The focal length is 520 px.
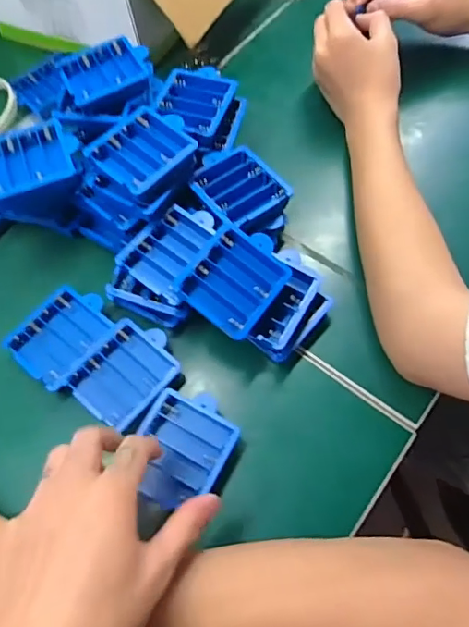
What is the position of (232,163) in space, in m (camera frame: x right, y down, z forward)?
(-0.003, -0.129, 0.433)

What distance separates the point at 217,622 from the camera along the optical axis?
0.283 metres

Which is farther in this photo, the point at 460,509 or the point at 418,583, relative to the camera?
the point at 460,509

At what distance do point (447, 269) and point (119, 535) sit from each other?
0.278 m

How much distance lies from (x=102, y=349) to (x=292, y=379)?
5.90 inches

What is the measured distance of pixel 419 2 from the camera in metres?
0.469

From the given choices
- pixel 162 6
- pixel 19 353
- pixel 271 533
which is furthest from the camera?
pixel 162 6

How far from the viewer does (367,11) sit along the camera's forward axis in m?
0.489

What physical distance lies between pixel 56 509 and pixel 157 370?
146 millimetres

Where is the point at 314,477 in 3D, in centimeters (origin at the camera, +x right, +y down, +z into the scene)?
(5.6, 11.4, 37.5)

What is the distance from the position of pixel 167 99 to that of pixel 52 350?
24.1cm

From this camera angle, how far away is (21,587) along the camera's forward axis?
0.832 ft

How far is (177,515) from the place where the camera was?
0.980ft

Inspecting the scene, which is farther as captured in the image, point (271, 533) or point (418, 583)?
point (271, 533)

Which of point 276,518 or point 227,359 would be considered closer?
point 276,518

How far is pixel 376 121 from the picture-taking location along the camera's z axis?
444 mm

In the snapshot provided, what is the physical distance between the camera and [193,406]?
1.248 feet

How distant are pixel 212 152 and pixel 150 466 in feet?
0.850

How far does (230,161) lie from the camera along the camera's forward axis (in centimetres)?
43.3

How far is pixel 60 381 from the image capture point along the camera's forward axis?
393 millimetres

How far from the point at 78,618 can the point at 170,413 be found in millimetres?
156

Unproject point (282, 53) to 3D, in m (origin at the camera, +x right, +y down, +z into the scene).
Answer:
(0.057, -0.318, 0.608)

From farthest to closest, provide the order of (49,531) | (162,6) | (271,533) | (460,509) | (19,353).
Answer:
(460,509), (162,6), (19,353), (271,533), (49,531)
